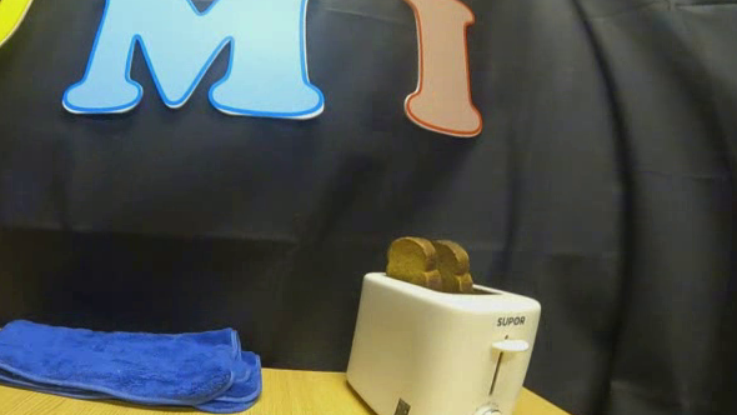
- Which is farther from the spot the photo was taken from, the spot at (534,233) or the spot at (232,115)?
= spot at (534,233)
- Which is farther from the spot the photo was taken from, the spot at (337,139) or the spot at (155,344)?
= spot at (337,139)
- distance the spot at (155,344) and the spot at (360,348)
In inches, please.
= 10.0
